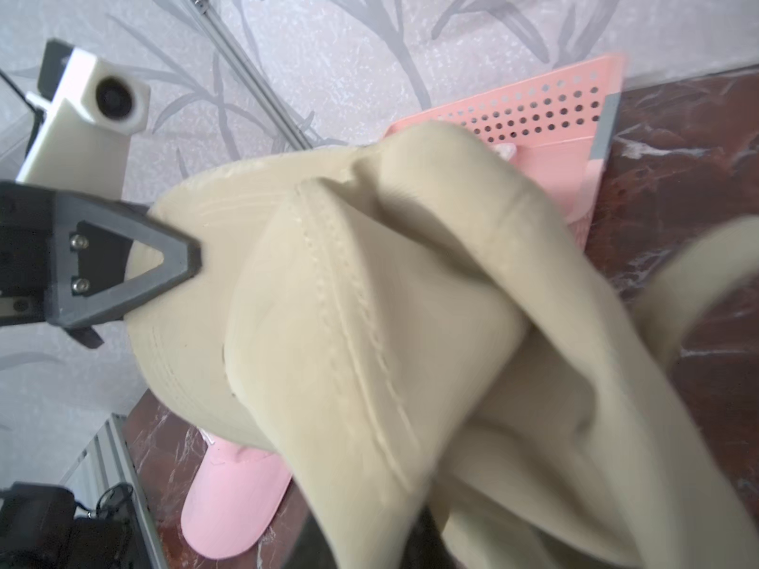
Question: The pink cap at 242,479 never gets reached by a sideways scan starting at the image centre if the scan goes which way, right or left?
Answer: Right

Question: Panning which way, left or right, would be a mistake if you want the basket at 552,113 centred in the shot?
Answer: Left

